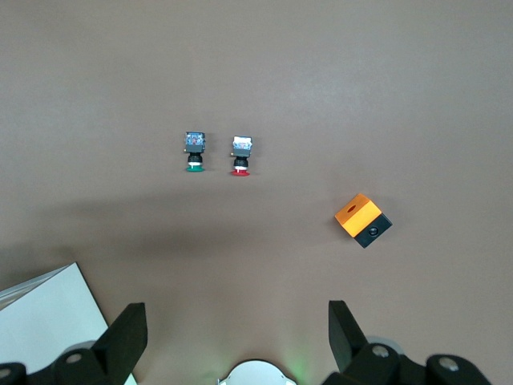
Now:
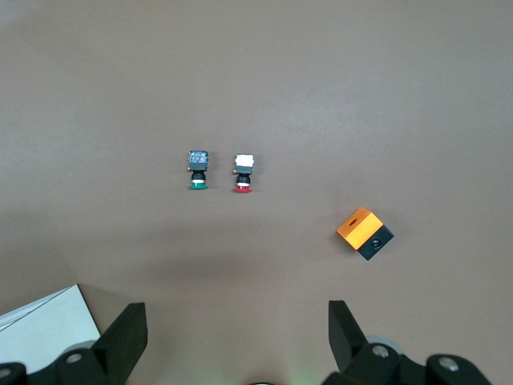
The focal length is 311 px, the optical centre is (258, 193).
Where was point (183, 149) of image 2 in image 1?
[180, 130]
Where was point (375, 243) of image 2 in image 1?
[372, 231]
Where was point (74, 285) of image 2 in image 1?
[73, 263]
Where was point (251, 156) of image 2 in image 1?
[249, 139]
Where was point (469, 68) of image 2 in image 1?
[485, 48]
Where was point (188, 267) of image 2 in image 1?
[185, 248]
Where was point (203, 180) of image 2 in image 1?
[200, 163]
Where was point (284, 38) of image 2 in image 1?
[286, 11]
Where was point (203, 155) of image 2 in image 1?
[199, 136]
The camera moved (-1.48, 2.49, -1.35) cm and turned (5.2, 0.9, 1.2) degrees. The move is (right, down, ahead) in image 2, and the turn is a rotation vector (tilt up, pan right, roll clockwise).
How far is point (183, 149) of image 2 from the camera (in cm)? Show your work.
Match in image 1: (180, 130)
Lens distortion: small
Without the rotation = (180, 130) rotated by (-5.2, -0.9, -1.2) degrees = (175, 160)
Shift in y = 160 − 149 = 11 px
Pixels from centre = 160 − 193 = -33 px
Depth = (focal length × move down − pixels from centre × move ahead) ÷ shift = (311 × 2.49 − (-33) × (-1.35)) ÷ 11 = (774.39 − 44.55) ÷ 11 = 729.84 ÷ 11 = 66.3 cm
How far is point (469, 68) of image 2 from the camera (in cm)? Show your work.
Match in image 1: (485, 48)
Lens distortion: small
Without the rotation = (485, 48) rotated by (-5.2, -0.9, -1.2) degrees = (467, 78)
Shift in y = 78 − 68 = 10 px
Pixels from centre = 78 − 193 = -115 px
Depth = (focal length × move down − pixels from centre × move ahead) ÷ shift = (311 × 2.49 − (-115) × (-1.35)) ÷ 10 = (774.39 − 155.25) ÷ 10 = 619.14 ÷ 10 = 61.9 cm
